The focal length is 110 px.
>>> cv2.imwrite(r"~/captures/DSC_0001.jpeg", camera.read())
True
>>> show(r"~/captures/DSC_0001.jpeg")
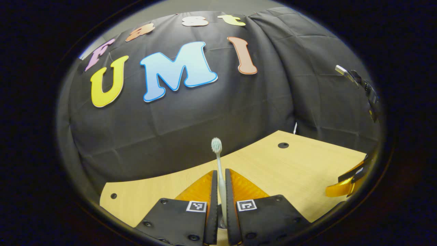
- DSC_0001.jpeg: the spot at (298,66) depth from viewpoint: 37.8 centimeters
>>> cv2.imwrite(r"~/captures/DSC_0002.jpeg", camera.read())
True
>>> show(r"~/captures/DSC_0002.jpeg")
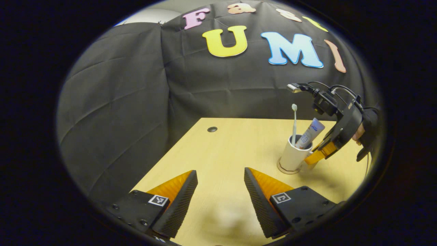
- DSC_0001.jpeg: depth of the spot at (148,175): 39.6 centimeters
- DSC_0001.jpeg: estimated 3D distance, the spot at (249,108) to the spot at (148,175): 61.8 centimeters
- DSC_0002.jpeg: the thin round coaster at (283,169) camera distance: 28.8 centimeters
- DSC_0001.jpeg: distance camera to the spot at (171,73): 37.0 centimeters
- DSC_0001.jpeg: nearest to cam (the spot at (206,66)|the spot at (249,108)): the spot at (206,66)
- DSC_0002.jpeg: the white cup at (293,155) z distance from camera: 24.4 centimeters
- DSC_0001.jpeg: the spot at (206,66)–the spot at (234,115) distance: 28.4 centimeters
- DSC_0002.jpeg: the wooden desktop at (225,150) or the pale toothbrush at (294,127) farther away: the wooden desktop
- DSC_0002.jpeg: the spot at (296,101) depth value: 47.4 centimeters
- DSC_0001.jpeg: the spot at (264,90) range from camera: 47.8 centimeters
